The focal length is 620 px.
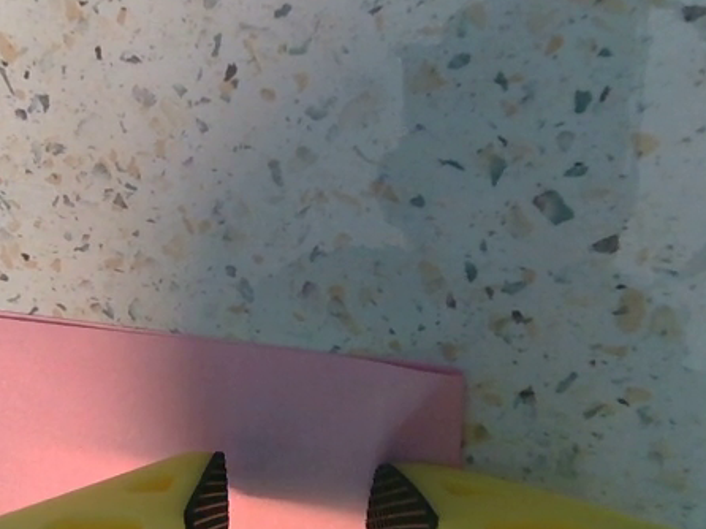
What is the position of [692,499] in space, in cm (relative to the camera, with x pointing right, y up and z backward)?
(4.3, -3.0, -8.3)

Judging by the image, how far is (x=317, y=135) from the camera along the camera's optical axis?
0.081 m

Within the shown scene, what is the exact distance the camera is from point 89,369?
0.098 metres

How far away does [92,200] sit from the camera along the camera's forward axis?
0.298 feet

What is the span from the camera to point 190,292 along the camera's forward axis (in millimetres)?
91

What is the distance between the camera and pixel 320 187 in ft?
0.272

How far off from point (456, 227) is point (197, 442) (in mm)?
53

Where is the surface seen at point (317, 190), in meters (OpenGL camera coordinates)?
(-0.005, 0.010, -0.083)

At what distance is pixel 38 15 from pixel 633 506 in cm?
10.7

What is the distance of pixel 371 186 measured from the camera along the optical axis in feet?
0.267

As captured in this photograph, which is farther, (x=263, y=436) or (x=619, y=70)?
(x=263, y=436)

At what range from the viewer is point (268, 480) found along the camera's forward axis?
3.78 inches

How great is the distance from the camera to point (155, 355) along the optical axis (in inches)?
3.73

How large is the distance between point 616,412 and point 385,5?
0.193ft

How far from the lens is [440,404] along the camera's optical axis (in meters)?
0.087

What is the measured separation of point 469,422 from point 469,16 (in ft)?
0.172

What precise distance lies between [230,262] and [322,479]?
0.116ft

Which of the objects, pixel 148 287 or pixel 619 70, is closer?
pixel 619 70

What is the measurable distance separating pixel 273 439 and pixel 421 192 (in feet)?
0.143

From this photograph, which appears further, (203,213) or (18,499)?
(18,499)

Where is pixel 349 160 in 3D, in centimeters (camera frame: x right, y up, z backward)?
(-0.1, 1.4, -8.1)
